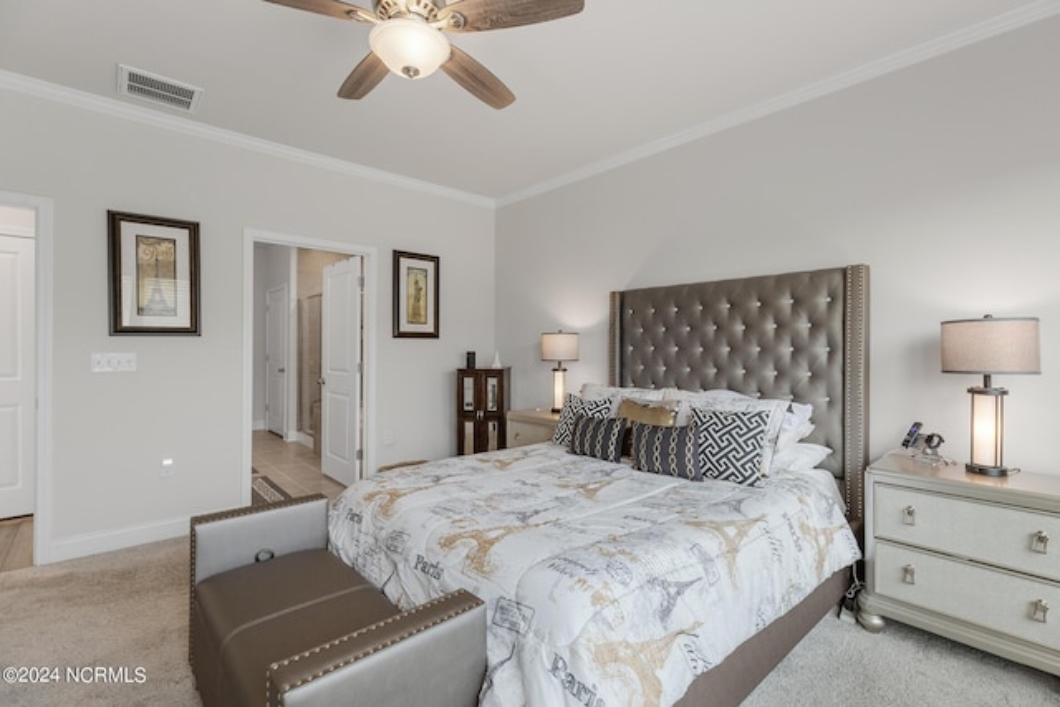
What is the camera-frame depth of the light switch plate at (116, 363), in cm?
320.9
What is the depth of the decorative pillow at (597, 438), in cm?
289.3
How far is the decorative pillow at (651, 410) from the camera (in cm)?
288.7
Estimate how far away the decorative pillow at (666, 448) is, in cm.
255.9
